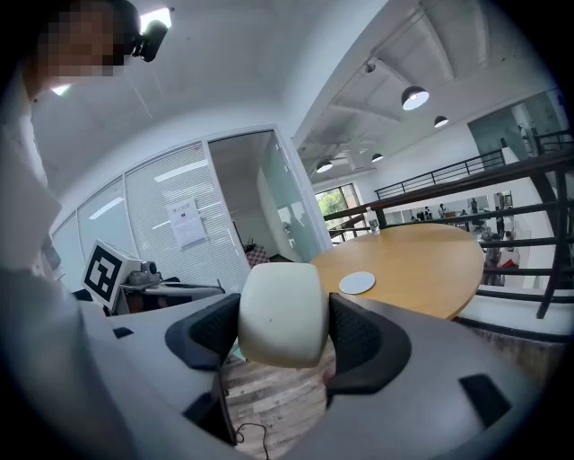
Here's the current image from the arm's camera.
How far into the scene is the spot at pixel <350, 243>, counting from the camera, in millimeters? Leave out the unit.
1020
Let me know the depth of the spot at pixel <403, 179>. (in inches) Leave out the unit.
187.9
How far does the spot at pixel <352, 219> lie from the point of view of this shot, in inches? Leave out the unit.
239.1
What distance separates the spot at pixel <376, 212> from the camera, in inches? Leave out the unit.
42.2
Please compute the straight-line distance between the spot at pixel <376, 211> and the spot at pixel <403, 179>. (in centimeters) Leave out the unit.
614.5
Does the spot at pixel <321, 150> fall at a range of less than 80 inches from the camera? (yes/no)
no
